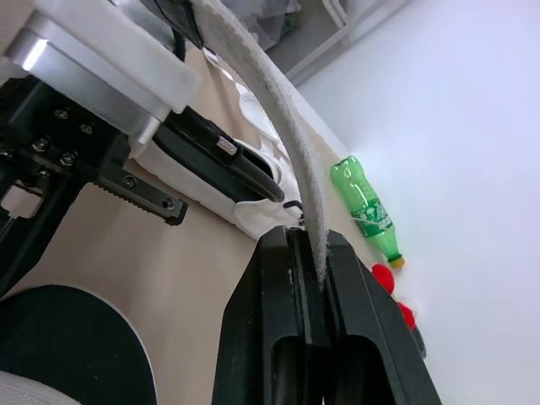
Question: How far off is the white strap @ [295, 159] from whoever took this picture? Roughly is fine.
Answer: 66 mm

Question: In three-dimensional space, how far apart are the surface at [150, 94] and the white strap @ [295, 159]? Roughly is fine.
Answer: 60 mm

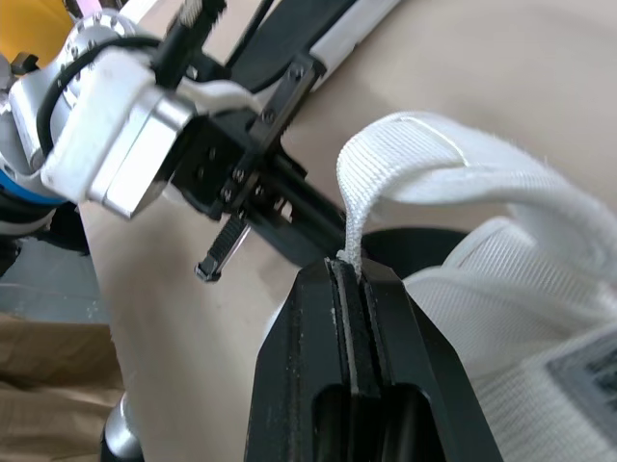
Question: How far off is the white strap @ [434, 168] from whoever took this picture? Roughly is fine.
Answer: 84 mm

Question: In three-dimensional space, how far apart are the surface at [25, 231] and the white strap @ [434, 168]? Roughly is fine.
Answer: 283 mm

